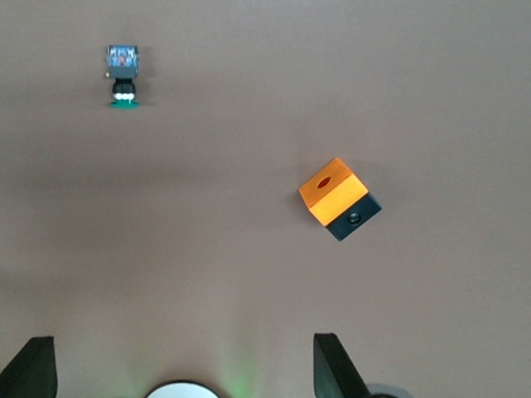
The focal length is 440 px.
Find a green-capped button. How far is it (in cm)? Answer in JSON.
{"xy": [120, 78], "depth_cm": 55.6}
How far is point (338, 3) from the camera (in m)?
0.545
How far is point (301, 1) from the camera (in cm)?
54.5
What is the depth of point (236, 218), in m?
0.647
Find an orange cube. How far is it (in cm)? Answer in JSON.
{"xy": [339, 197], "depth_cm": 55.3}
